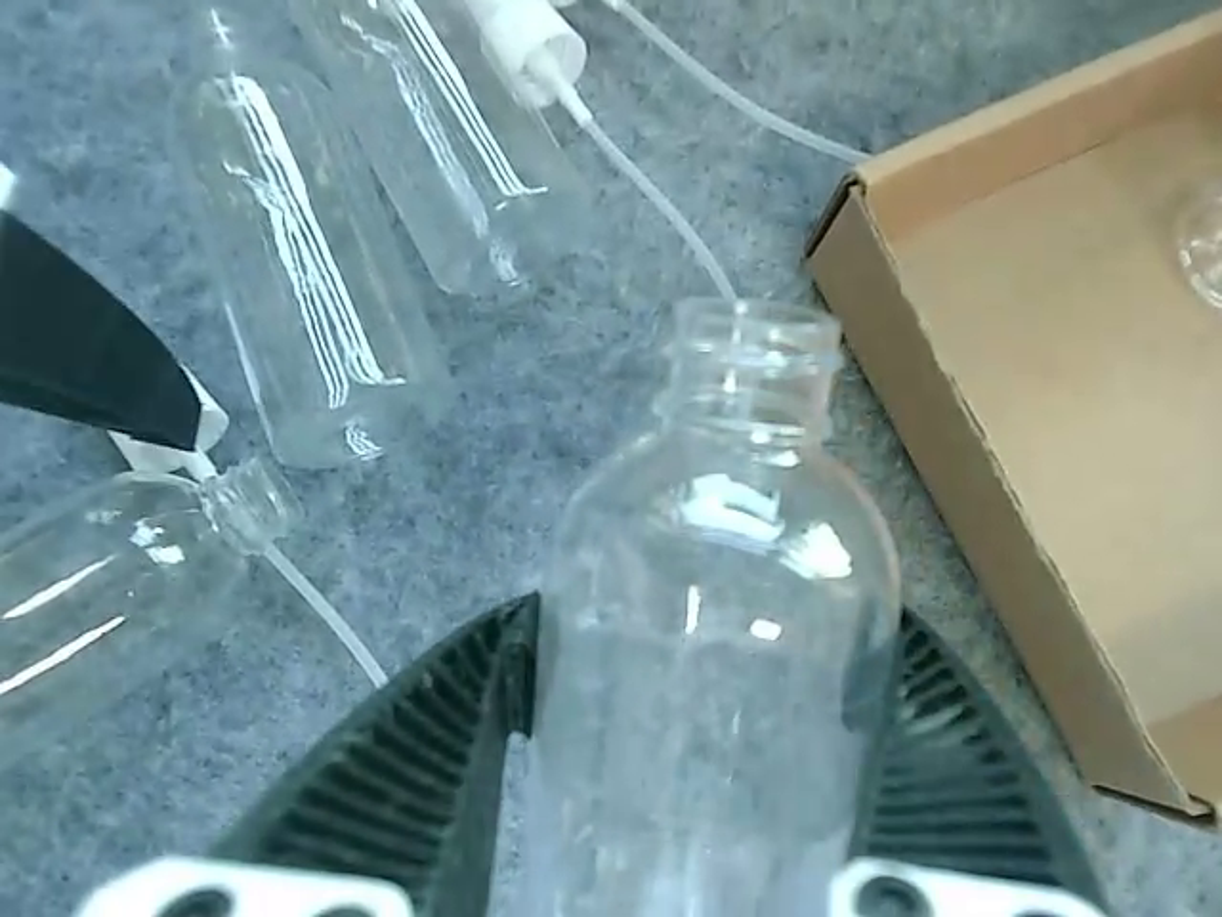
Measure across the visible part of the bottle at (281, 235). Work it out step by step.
Real span ≈ 4.4 cm
Endpoints: (214, 259), (378, 201)
Span in pixels = √((378 - 214)² + (259 - 201)²) = 174 px
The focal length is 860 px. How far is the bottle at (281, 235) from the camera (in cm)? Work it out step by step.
Depth = focal length · real span / span in pixels = 860 · 4.4 / 174 = 21.7 cm
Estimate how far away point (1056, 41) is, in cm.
25.2
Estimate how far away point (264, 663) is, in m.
0.20
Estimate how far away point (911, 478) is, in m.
0.22
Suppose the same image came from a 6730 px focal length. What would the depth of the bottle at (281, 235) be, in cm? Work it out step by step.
Depth = focal length · real span / span in pixels = 6730 · 4.4 / 174 = 170.2 cm
